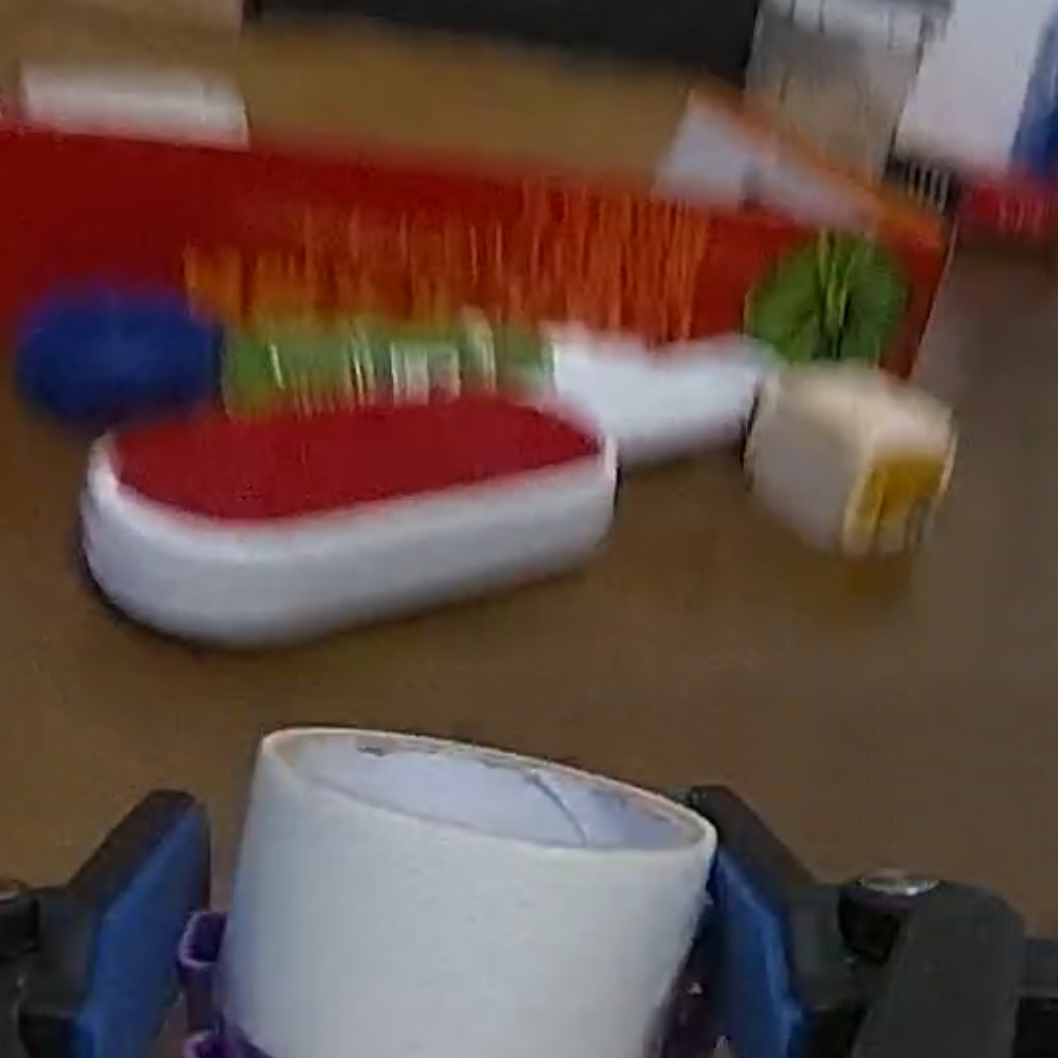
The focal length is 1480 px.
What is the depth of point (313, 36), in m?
0.614
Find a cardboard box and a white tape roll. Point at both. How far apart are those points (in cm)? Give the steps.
Cardboard box: pixel (271, 171), depth ≈ 39.7 cm
White tape roll: pixel (457, 930), depth ≈ 11.1 cm
Offset in the image plane ≈ 12.5 cm
Depth offset = 39.7 − 11.1 = 28.6 cm
Straight-line distance = √(offset in the image plane² + depth offset²) = √(12.5² + 28.6²) = 31.2 cm
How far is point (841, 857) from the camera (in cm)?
26.7
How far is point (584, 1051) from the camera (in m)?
0.112
